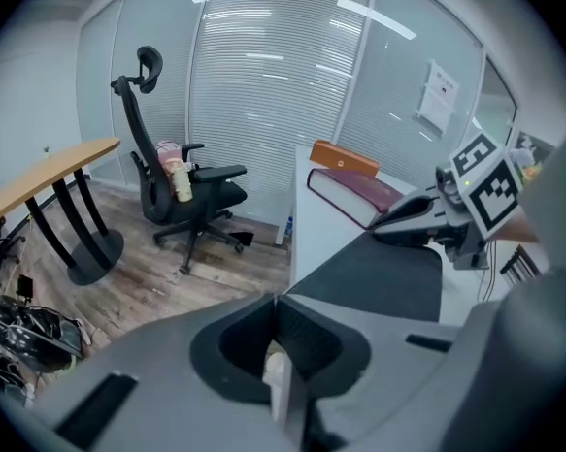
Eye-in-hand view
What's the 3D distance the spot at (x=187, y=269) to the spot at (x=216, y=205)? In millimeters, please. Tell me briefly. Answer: Roughly 472 mm.
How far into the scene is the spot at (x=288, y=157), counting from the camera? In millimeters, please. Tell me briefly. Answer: Around 1005 mm.
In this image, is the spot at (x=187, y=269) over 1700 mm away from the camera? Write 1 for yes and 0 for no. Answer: 0
